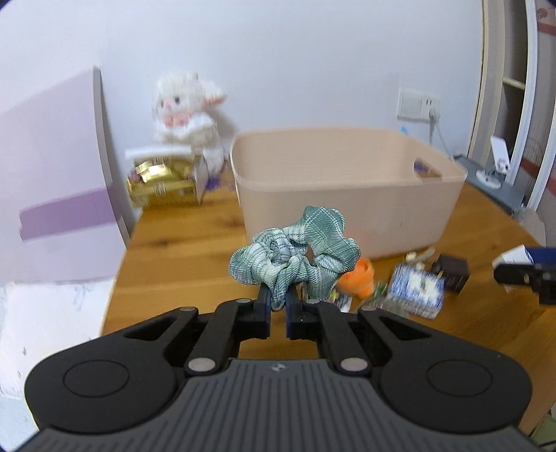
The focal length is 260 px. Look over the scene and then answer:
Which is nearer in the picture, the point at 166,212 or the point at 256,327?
the point at 256,327

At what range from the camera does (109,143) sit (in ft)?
1.75

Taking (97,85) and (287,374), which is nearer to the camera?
(287,374)

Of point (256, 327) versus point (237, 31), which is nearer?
point (256, 327)

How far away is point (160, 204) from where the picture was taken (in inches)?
16.59

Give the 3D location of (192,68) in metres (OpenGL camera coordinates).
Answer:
(-0.196, 0.360, -0.488)

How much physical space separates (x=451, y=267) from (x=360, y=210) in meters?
0.14

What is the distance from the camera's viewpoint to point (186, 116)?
0.45 m

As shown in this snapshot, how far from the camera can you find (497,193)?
553 mm

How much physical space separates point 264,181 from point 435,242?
0.28m

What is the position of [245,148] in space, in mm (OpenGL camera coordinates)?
(-49, 116, -374)

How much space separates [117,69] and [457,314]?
772 mm

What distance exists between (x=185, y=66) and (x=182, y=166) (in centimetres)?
27.1

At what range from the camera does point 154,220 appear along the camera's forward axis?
0.40 m

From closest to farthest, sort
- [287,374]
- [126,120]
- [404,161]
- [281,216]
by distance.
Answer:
[287,374] → [281,216] → [404,161] → [126,120]

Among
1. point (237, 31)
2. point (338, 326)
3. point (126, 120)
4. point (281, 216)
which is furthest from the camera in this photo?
point (126, 120)

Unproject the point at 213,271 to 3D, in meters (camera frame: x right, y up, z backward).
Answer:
(-0.079, -0.054, -0.306)

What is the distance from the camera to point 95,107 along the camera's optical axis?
428mm

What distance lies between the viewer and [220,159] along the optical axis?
0.53 meters

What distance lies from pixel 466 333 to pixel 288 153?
35.5cm

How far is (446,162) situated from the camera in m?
0.30

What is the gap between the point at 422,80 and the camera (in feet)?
1.96

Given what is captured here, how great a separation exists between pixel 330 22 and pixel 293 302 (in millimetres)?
651
